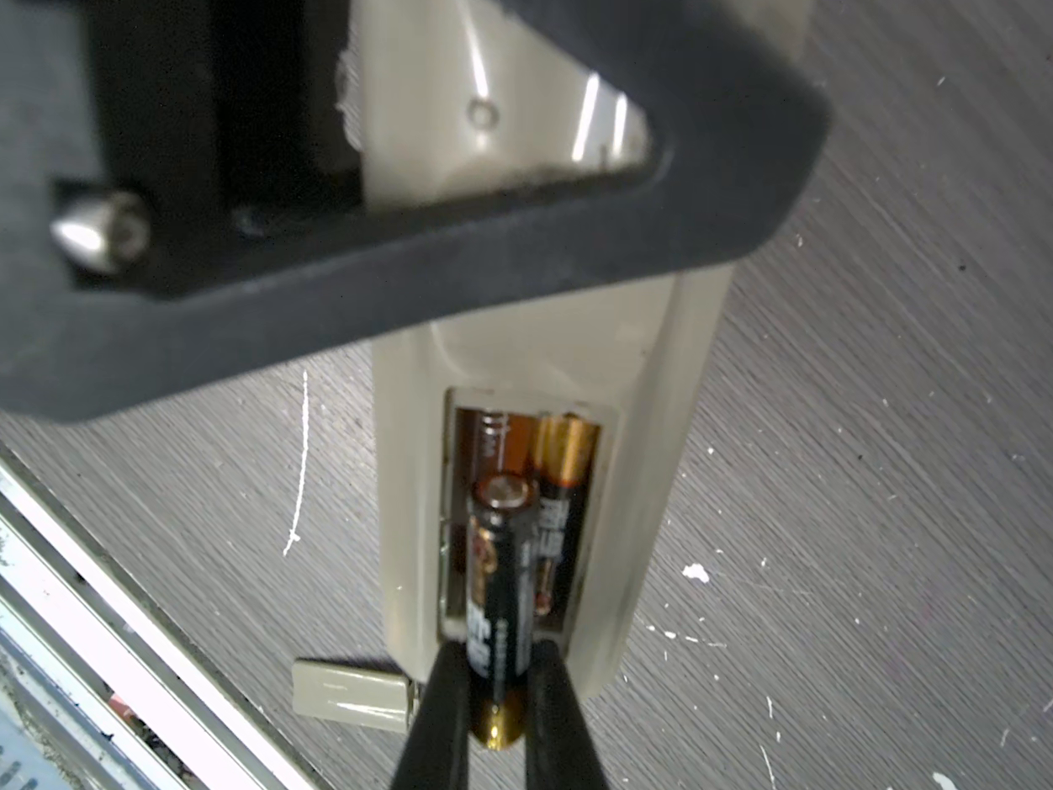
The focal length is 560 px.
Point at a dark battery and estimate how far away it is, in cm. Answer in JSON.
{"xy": [502, 500], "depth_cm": 7.9}
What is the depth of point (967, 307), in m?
0.215
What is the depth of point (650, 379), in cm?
7.6
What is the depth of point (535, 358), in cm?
7.4
